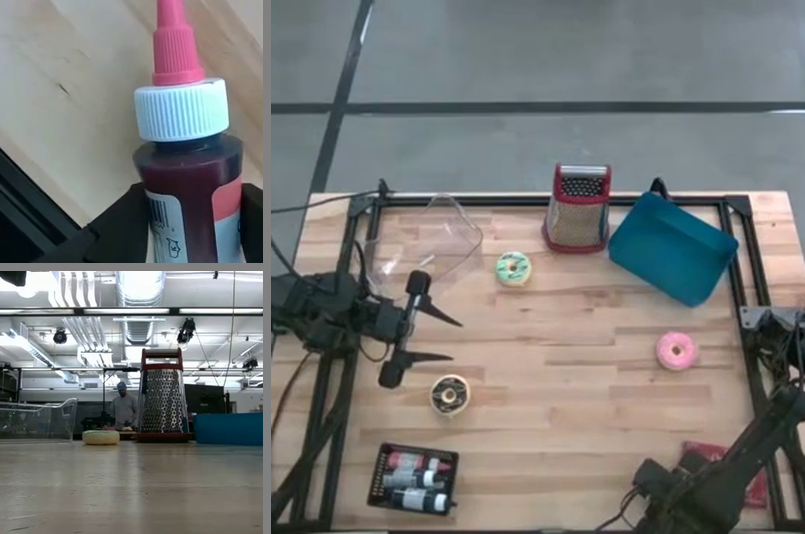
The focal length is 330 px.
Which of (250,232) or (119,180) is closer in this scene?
(250,232)

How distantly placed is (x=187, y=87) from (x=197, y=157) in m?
0.02

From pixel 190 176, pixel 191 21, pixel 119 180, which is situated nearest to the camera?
pixel 190 176

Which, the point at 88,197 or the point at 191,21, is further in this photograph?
the point at 88,197

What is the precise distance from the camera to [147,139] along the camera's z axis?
3.68 inches

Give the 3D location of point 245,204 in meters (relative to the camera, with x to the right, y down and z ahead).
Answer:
(0.033, 0.021, 0.090)

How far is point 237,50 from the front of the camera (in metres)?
0.11

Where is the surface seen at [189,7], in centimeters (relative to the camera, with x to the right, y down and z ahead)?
(2.0, -4.2, 11.1)

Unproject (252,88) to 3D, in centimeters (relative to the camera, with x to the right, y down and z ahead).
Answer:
(4.3, -1.5, 11.3)

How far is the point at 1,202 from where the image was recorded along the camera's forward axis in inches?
5.55

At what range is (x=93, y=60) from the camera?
121 mm

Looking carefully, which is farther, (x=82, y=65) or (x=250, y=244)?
(x=82, y=65)

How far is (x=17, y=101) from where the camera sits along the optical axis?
5.16 inches

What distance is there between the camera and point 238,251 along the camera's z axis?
0.303 feet

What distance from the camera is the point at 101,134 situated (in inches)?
5.05

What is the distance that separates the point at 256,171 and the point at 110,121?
5.9 cm

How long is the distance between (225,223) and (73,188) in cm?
6.9

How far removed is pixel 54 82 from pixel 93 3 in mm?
31

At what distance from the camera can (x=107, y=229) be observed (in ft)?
0.24

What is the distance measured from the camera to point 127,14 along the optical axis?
0.12 metres

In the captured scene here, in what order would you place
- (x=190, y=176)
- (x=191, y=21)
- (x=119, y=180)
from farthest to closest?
(x=119, y=180) → (x=191, y=21) → (x=190, y=176)

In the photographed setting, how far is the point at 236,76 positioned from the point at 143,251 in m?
0.07

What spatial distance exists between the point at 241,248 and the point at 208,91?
0.05 m
